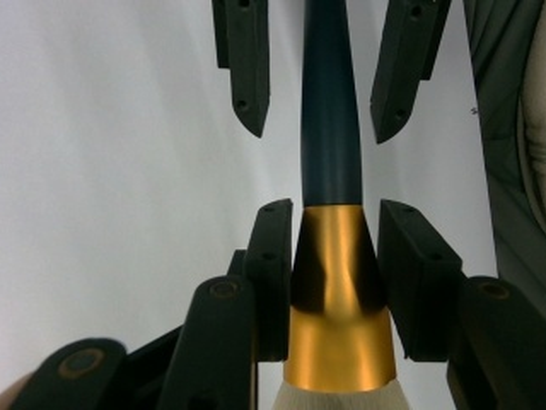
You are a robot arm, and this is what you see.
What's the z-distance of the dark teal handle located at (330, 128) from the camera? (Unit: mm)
Around 85 mm.
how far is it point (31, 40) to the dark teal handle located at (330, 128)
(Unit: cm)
Around 17.5 cm.
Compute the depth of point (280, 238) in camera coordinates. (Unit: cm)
Around 7.9 cm.
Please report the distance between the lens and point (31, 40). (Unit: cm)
Around 18.6 cm.
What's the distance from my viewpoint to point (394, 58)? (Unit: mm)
Around 96 mm.
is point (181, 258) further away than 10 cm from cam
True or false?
True.
